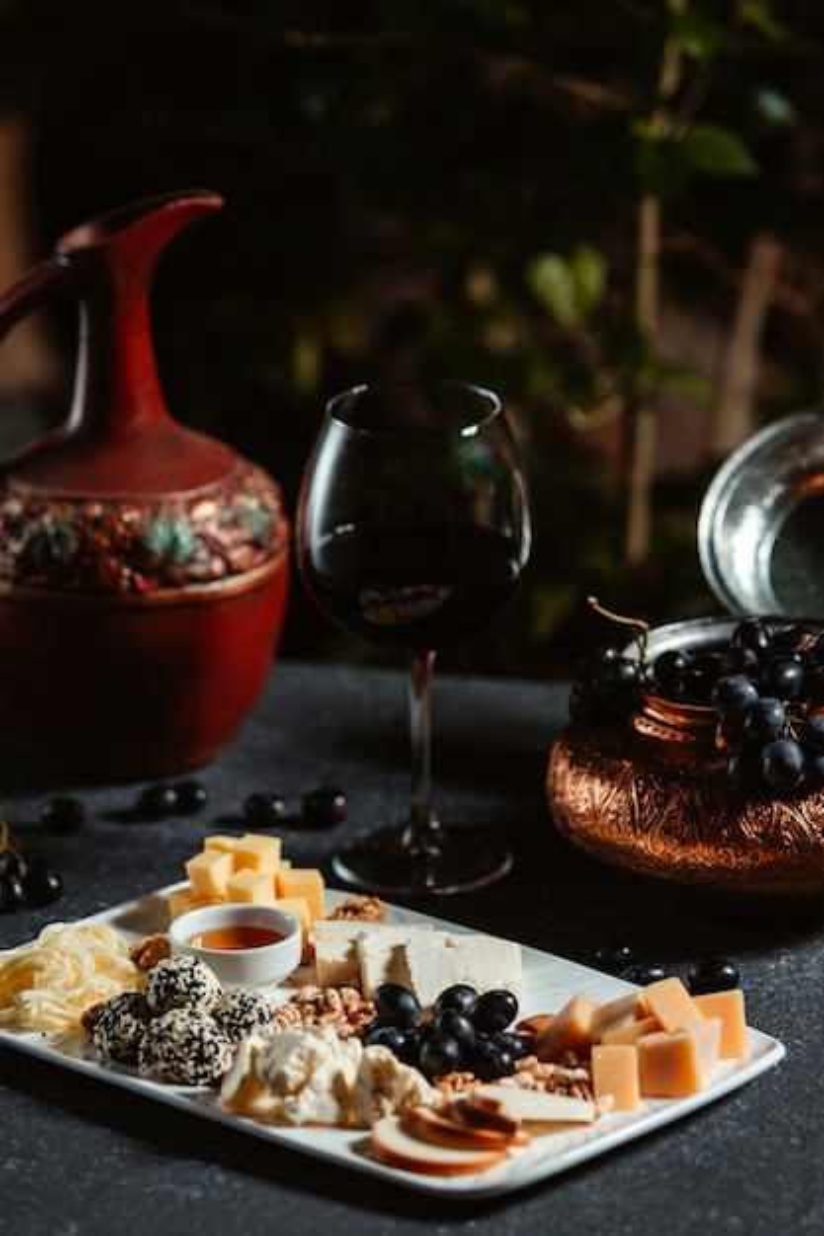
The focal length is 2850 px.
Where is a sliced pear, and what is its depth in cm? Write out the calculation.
Pixel: (427, 1152)
Edge pixels: (370, 1140), (496, 1165)
Span in the image = √((496 − 370)² + (1165 − 1140)²) = 128 px
Real span ≈ 4.6 cm
Depth = focal length × real span / span in the image = 2850 × 4.6 / 128 = 102.4 cm
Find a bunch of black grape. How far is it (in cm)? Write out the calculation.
Pixel: (449, 1031)
Edge pixels: (374, 1021), (522, 1043)
Span in the image = √((522 − 374)² + (1043 − 1021)²) = 150 px
Real span ≈ 5.8 cm
Depth = focal length × real span / span in the image = 2850 × 5.8 / 150 = 110.2 cm
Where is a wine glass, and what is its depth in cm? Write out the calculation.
Pixel: (415, 579)
Edge pixels: (412, 386), (423, 891)
Span in the image = √((423 − 412)² + (891 − 386)²) = 505 px
Real span ≈ 22.5 cm
Depth = focal length × real span / span in the image = 2850 × 22.5 / 505 = 127.0 cm
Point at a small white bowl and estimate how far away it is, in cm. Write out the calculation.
Pixel: (230, 938)
Edge pixels: (168, 928), (299, 952)
Span in the image = √((299 − 168)² + (952 − 928)²) = 133 px
Real span ≈ 5.5 cm
Depth = focal length × real span / span in the image = 2850 × 5.5 / 133 = 117.9 cm
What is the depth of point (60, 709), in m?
1.399
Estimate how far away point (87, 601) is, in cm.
137.0
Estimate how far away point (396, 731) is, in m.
1.480
